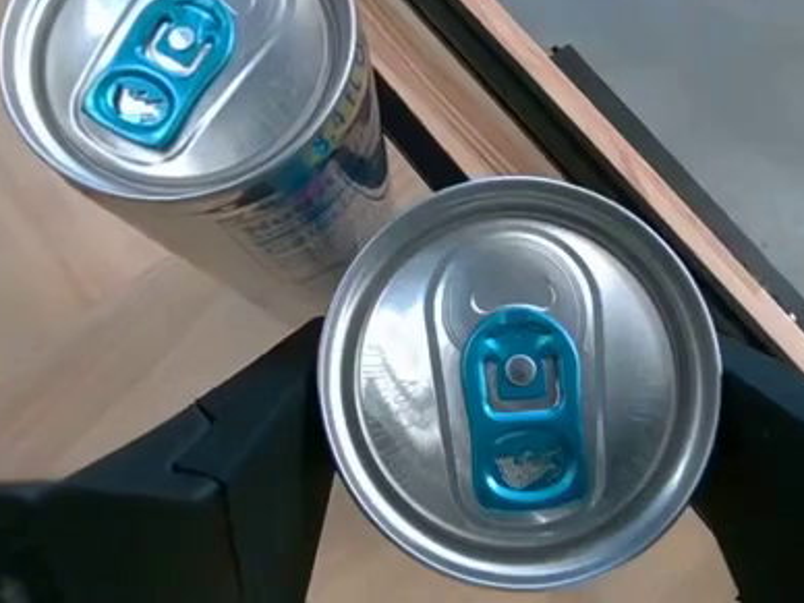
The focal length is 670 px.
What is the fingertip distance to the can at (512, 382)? 20 mm
